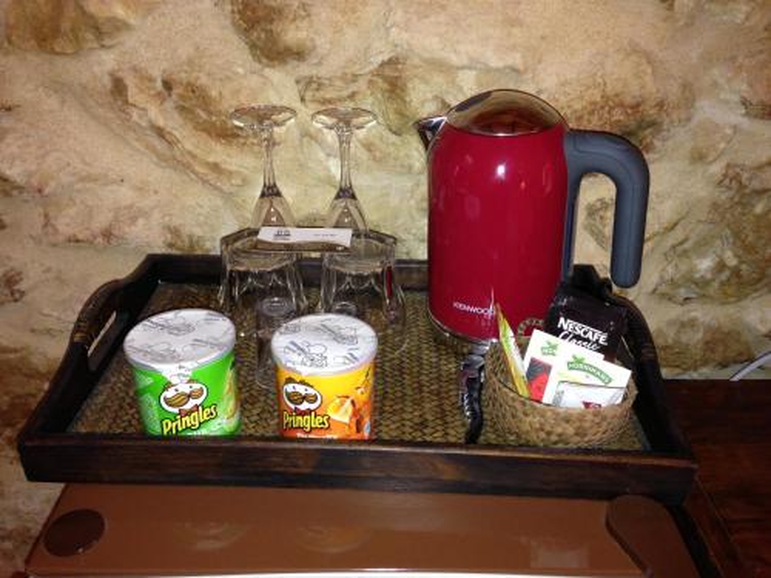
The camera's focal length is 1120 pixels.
Operator: depth from camera for the wicker basket at pixel (548, 416)
Spell it out.
Robot: seven hundred seventy-two millimetres
Operator: Please work out how wide the orange pringles can at pixel (326, 376) is. Spell it out.
Robot: sixty-seven millimetres
Operator: Tell me how wide the green pringles can at pixel (185, 373) is. Spell it out.
Robot: seventy millimetres
